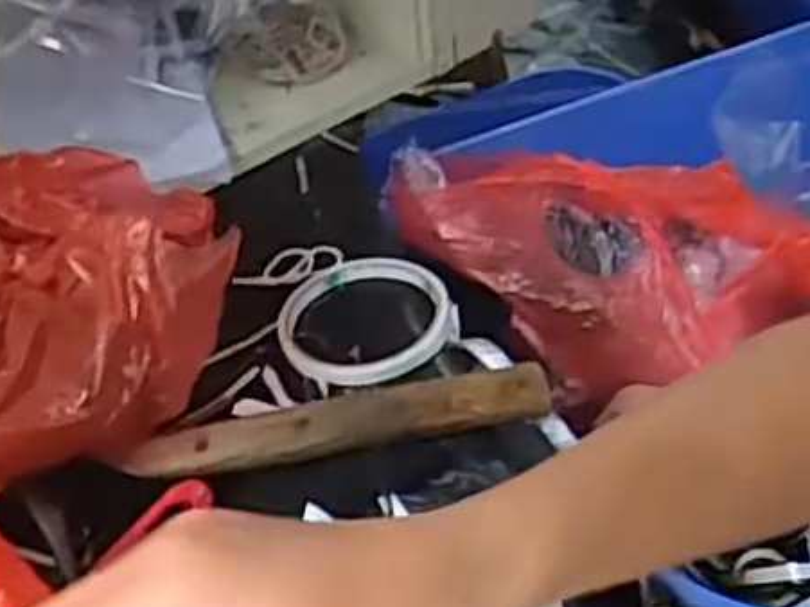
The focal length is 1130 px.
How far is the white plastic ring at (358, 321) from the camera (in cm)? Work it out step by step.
Edge pixels: (276, 329), (457, 329)
Actual span: about 9.2 cm
Span in pixels = 457 - 276 = 181 px
Depth = focal length * actual span / span in pixels = 1130 * 9.2 / 181 = 57.4 cm
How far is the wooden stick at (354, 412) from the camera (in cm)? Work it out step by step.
Edge pixels: (113, 466), (547, 384)
Actual span: about 19.7 cm
Span in pixels = sqrt((547 - 113)^2 + (466 - 384)^2) = 442 px
Depth = focal length * actual span / span in pixels = 1130 * 19.7 / 442 = 50.4 cm
